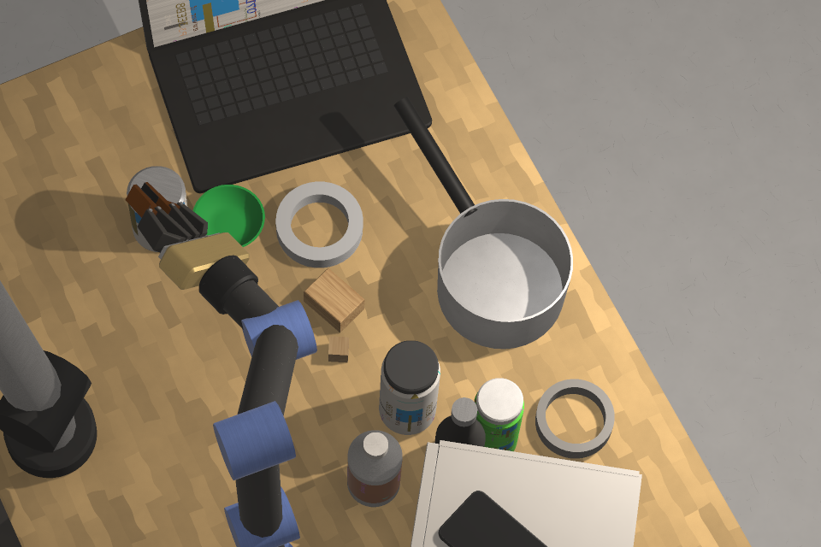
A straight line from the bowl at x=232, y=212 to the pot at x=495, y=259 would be 1.1 feet long.
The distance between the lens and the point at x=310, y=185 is 10.4 feet.
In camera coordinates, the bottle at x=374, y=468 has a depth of 9.6 feet.
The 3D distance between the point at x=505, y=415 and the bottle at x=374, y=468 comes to 0.6 feet.
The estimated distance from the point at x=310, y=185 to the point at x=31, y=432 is 1.7 feet.
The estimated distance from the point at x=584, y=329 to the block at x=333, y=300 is 1.1 feet.
